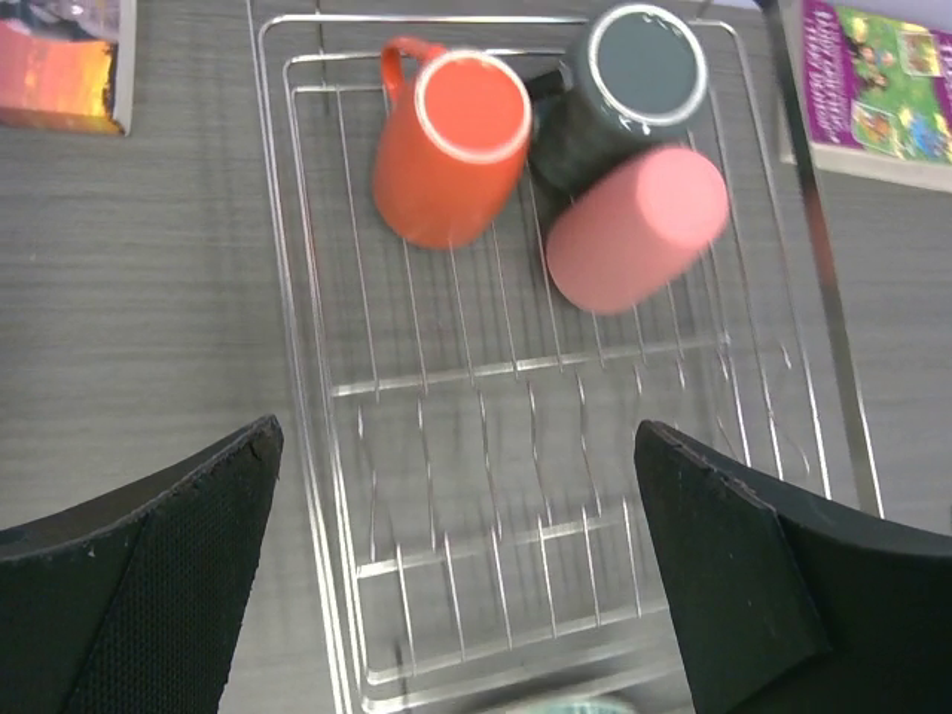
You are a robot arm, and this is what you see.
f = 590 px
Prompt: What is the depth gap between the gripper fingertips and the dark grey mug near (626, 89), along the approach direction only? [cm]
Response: Roughly 23.2 centimetres.

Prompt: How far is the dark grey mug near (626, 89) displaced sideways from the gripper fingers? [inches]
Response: Right by 3.4 inches.

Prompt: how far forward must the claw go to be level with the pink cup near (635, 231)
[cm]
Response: Roughly 15.9 centimetres.

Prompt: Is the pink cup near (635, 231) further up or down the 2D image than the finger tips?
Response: Up.

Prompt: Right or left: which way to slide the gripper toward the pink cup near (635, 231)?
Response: Right.

